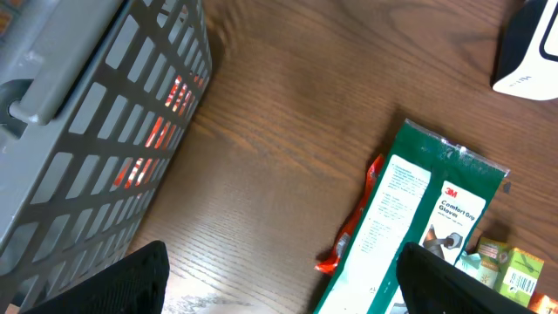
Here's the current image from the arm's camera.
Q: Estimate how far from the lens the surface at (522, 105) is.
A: 15.5 inches
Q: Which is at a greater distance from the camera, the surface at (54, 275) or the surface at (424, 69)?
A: the surface at (424, 69)
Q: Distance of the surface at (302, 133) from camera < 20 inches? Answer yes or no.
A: yes
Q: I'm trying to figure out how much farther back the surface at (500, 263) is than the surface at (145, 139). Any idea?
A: 4.6 inches
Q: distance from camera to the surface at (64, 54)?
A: 4.2 inches
